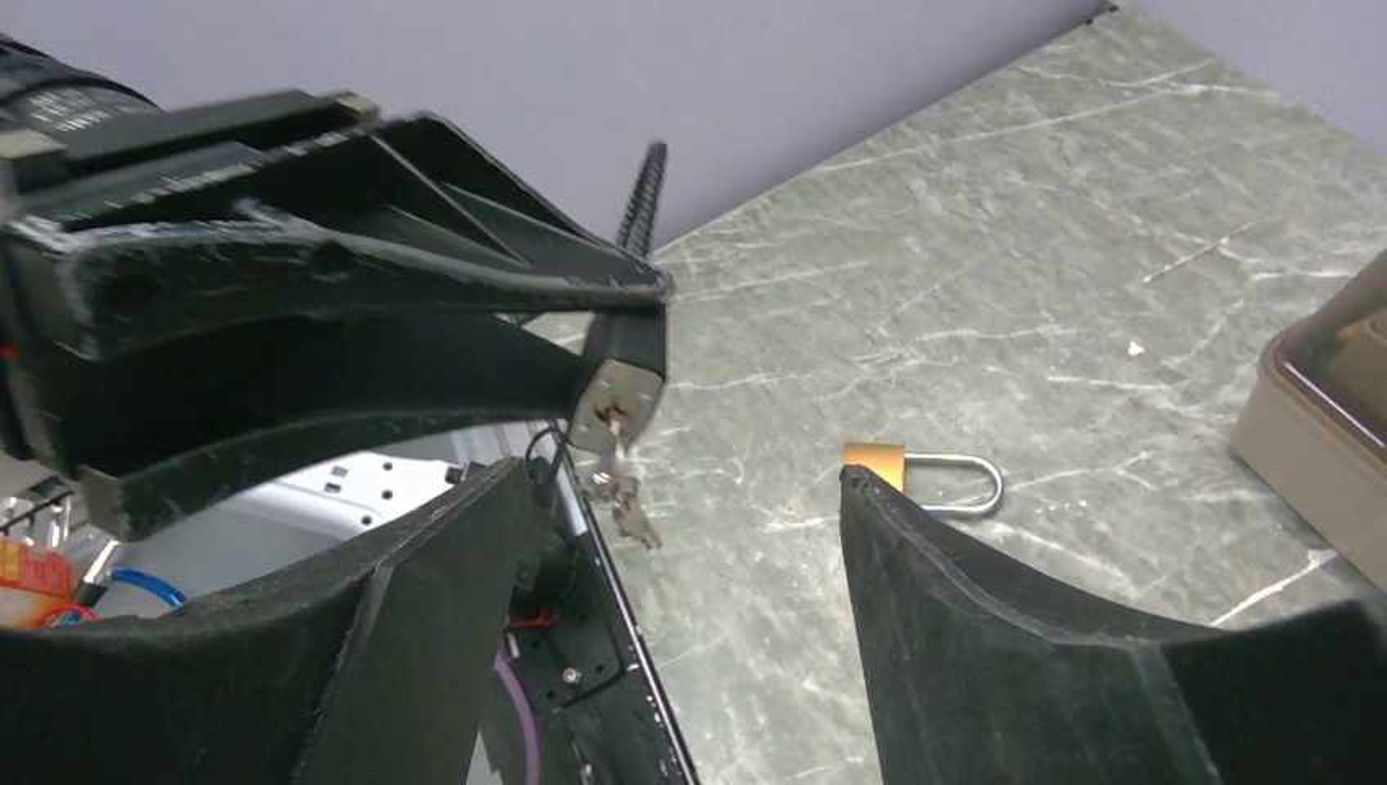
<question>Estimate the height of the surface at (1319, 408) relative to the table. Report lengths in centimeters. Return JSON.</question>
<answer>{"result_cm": 11.1}</answer>
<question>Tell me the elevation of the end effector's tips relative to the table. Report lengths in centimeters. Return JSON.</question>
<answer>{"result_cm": 38.5}</answer>
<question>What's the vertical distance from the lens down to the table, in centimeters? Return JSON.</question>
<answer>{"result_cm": 51.8}</answer>
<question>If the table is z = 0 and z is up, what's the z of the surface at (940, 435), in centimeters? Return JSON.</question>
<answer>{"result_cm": 0.0}</answer>
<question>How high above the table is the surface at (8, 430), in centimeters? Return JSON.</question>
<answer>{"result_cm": 43.2}</answer>
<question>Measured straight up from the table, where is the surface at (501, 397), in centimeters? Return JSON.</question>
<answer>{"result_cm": 37.2}</answer>
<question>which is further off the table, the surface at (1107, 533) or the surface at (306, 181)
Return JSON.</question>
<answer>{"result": "surface at (306, 181)"}</answer>
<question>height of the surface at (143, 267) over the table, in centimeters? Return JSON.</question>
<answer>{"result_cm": 45.2}</answer>
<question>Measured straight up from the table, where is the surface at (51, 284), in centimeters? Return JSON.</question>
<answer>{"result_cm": 45.7}</answer>
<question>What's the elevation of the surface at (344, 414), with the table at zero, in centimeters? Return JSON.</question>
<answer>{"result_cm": 39.5}</answer>
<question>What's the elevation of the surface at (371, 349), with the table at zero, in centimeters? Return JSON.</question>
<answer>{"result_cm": 38.9}</answer>
